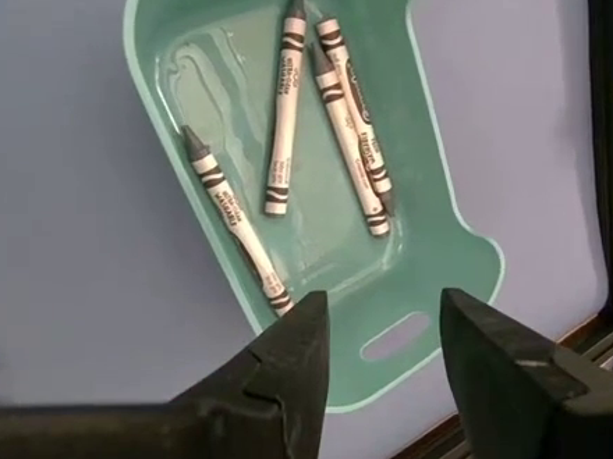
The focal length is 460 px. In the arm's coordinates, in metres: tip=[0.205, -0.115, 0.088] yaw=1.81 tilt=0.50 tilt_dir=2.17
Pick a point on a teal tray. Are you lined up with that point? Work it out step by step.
Teal tray: pixel (315, 174)
Spot straight below the gripper: (263, 248)
Gap right in the image ≈ 0.027 m
Gap up in the image ≈ 0.030 m
Image right, in the arm's axes = (cos(yaw), sin(yaw)) = (cos(1.81), sin(1.81)) = (-0.237, 0.972)
Image up, in the arm's axes = (-sin(yaw), cos(yaw)) = (-0.972, -0.237)
Move = gap right × image right + gap up × image up = 0.027 × (-0.237, 0.972) + 0.030 × (-0.972, -0.237) = (-0.036, 0.019) m
Target = tip + move = (0.205, -0.115) + (-0.036, 0.019) = (0.169, -0.096) m
Distance to move = √((-0.036)² + 0.019²) = 0.041 m
Lined up (within 0.02 m)? 0.041 ≥ 0.02, so no
